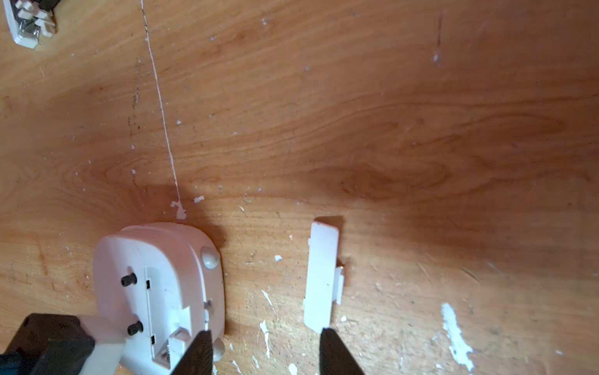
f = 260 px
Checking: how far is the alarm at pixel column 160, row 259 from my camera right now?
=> 143 mm
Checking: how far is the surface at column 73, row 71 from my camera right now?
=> 224 mm
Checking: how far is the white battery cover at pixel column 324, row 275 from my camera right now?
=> 144 mm
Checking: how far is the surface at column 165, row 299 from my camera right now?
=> 145 mm
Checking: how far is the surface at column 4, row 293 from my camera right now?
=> 338 mm
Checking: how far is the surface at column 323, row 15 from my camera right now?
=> 139 mm
